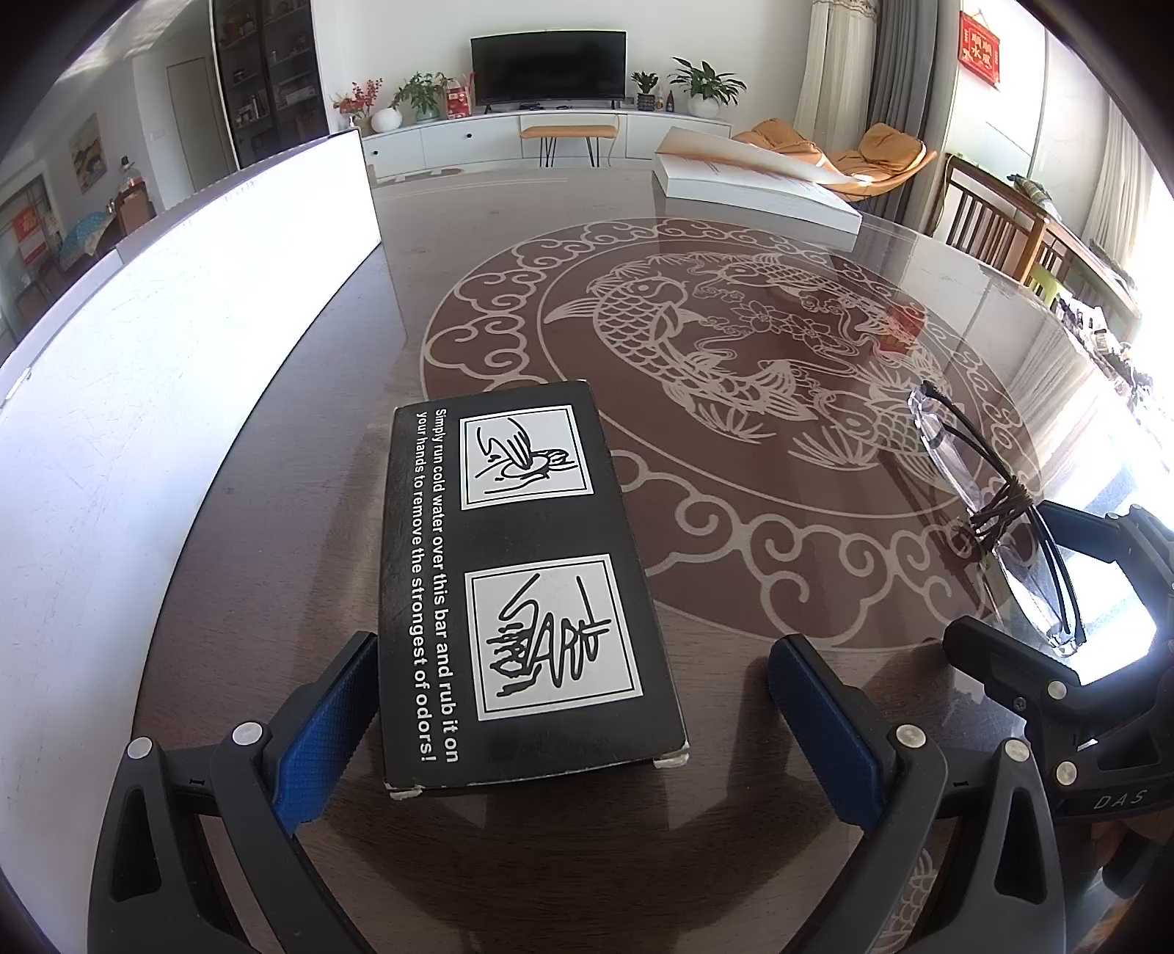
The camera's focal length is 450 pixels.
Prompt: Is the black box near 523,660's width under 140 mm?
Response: Yes.

